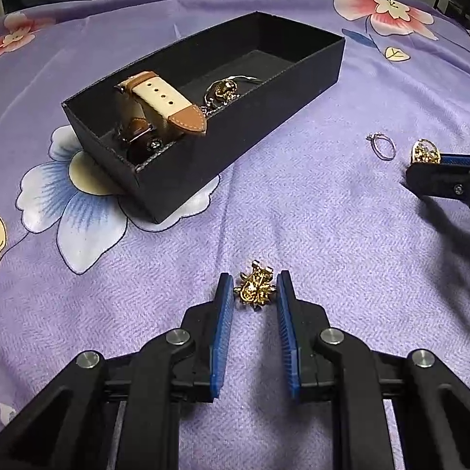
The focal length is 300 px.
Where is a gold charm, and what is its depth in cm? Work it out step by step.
Position in the image: (257, 288)
Endpoints: (246, 304), (266, 266)
Size in the image = √((266 − 246)² + (304 − 266)²) = 43 px
Physical size ≈ 1.9 cm
Depth = focal length × physical size ÷ size in the image = 300 × 1.9 ÷ 43 = 13.3 cm
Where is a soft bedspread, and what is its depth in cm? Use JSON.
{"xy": [14, 261], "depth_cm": 12.4}
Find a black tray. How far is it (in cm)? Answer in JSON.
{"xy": [228, 48], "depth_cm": 24.2}
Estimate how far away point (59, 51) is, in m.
0.283
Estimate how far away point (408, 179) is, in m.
0.159
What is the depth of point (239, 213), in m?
0.155
